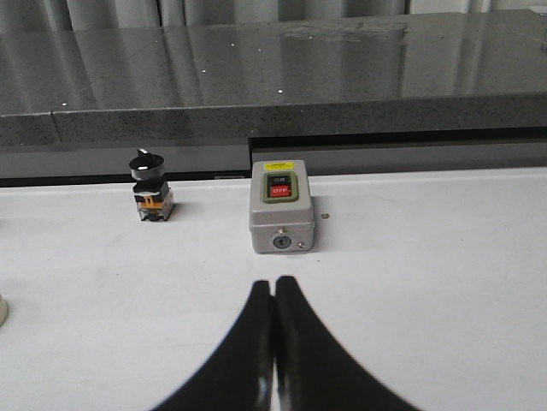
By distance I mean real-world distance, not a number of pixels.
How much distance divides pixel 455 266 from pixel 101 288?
0.297 m

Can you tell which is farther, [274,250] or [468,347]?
[274,250]

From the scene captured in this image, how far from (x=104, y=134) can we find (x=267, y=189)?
0.709ft

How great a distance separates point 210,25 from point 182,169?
519mm

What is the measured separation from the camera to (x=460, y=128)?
0.454 m

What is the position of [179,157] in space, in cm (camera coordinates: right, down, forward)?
(-11.7, -4.6, 50.1)

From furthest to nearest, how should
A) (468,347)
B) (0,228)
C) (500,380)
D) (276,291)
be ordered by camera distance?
(0,228)
(468,347)
(500,380)
(276,291)

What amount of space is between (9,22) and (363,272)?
114.2 centimetres

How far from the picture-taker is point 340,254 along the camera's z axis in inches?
14.65

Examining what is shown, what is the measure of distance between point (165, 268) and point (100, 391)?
12.0 centimetres

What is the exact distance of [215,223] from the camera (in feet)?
1.409

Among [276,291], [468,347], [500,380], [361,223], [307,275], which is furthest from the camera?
[361,223]

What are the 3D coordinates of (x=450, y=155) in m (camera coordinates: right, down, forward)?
(0.200, -0.047, 0.484)

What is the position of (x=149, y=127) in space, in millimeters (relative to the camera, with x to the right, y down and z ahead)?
(-142, -77, 469)

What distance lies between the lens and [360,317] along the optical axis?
0.310 metres

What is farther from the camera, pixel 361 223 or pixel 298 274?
pixel 361 223

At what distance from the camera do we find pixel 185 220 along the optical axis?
0.438 meters

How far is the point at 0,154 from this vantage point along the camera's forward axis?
0.512 m

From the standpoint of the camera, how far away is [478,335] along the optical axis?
289 millimetres

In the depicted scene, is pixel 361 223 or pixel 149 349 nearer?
pixel 149 349

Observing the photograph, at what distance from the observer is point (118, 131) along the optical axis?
472 mm

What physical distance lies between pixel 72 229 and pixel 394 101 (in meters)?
0.363

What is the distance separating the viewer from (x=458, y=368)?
0.268 m
